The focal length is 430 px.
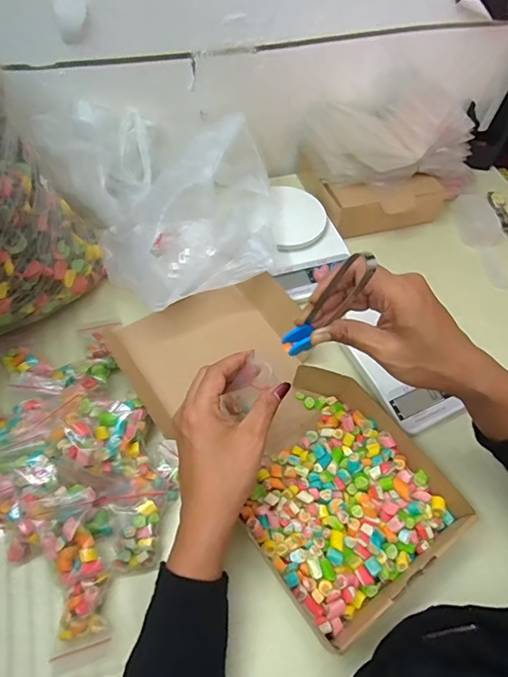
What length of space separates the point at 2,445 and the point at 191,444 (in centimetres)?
19.4

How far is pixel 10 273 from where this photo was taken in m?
0.392

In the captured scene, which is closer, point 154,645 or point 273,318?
point 154,645

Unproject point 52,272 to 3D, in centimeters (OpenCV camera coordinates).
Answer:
(-20.7, -6.8, 44.1)

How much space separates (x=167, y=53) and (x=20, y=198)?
254 mm

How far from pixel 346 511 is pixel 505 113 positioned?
0.669 meters

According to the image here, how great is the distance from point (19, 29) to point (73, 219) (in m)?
0.187

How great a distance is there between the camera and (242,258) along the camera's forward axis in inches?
18.75

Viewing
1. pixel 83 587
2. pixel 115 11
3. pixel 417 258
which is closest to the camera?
pixel 83 587

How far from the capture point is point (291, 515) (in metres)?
0.389

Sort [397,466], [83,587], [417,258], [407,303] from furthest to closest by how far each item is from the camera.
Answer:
[417,258] > [397,466] > [83,587] > [407,303]

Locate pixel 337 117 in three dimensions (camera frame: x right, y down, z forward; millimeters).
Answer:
(106, -283, 549)

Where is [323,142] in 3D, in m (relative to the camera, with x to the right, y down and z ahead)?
(0.089, -0.254, 0.556)

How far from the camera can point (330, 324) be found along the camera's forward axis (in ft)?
1.072

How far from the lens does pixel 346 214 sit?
561 mm

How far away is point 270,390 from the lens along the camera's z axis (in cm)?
36.2

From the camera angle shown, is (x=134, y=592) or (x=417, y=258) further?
(x=417, y=258)

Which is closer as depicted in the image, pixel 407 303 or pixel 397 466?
pixel 407 303

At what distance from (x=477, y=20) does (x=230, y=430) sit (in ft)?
1.982

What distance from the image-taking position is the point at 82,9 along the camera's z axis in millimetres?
427

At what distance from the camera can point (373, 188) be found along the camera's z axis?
56.5 centimetres

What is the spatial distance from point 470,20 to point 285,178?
301mm

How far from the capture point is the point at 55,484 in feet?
1.206
